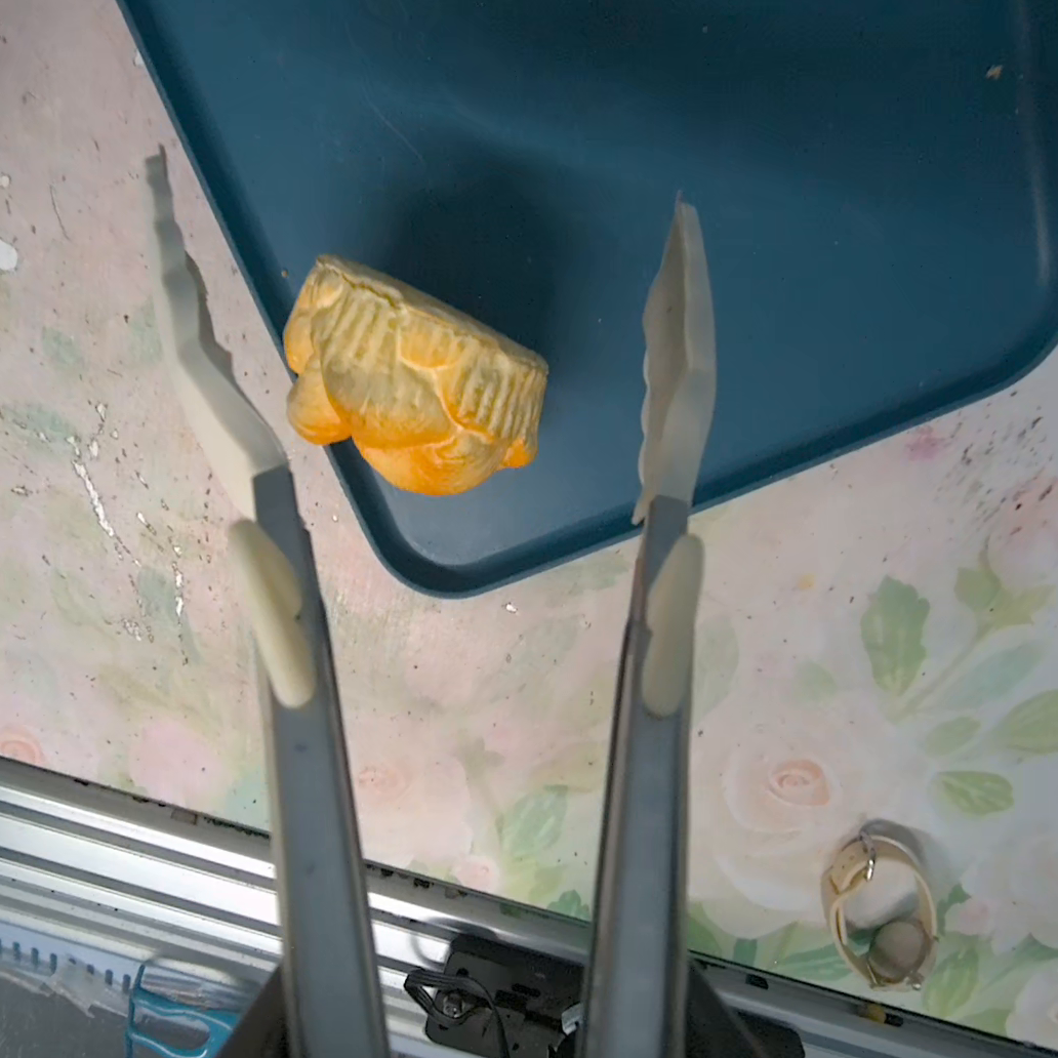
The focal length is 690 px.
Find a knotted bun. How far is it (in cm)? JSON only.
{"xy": [409, 387], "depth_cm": 19.3}
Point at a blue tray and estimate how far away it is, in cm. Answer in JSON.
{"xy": [645, 110], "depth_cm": 23.4}
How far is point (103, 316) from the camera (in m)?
0.277
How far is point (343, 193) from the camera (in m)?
0.250
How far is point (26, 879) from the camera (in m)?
0.385
